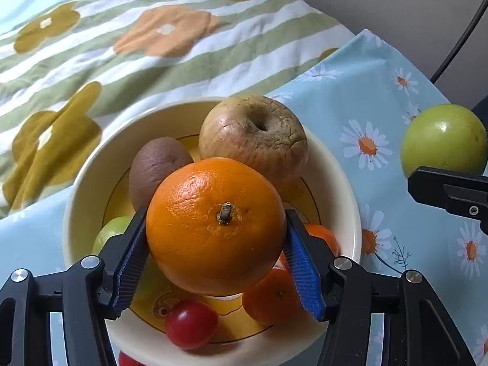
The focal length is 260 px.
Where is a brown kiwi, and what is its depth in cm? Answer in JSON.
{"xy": [157, 167], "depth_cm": 16.3}
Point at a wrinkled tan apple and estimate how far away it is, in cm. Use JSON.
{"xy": [253, 138], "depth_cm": 14.4}
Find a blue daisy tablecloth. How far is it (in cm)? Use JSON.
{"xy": [366, 92], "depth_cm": 26.9}
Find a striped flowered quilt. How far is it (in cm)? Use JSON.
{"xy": [94, 67], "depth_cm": 56.2}
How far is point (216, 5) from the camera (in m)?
0.714
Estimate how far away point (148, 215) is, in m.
0.096
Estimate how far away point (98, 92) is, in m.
0.475
